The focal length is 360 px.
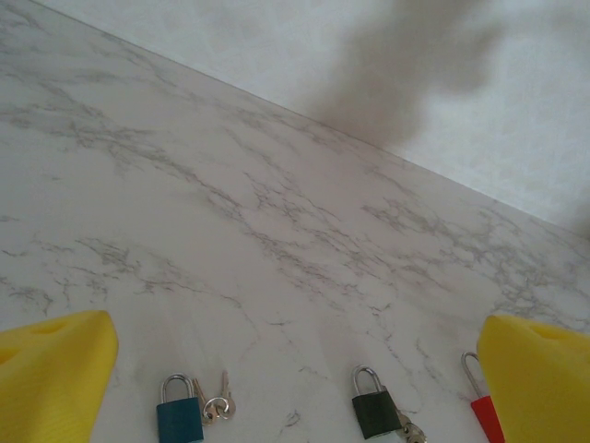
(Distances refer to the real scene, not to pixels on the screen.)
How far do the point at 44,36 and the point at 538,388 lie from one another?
0.546 m

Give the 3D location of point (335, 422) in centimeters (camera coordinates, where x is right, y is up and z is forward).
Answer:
(3.0, -14.6, 25.9)

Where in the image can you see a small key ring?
(217, 402)

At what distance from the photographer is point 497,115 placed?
0.545 meters

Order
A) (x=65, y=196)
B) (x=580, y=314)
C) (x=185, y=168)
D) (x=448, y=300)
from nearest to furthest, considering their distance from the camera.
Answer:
(x=65, y=196), (x=185, y=168), (x=448, y=300), (x=580, y=314)

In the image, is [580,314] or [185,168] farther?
[580,314]

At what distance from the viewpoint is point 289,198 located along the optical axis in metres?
0.408

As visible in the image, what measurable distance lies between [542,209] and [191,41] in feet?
2.210

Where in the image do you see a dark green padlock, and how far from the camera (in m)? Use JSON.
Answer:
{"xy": [377, 408], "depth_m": 0.266}

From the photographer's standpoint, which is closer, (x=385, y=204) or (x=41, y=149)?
(x=41, y=149)

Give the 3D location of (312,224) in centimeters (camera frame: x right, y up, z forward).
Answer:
(2.0, -0.5, 39.5)

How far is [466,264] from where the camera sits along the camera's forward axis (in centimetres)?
47.3

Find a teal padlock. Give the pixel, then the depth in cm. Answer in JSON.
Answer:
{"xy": [180, 413], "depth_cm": 21.2}

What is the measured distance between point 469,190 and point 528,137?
0.398 feet

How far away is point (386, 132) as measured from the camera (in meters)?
0.574

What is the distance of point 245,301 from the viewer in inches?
11.65

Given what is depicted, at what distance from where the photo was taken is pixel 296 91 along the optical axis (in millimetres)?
531

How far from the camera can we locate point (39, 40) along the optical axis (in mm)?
409

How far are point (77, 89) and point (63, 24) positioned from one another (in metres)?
0.140

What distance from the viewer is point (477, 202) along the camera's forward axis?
61.6 cm
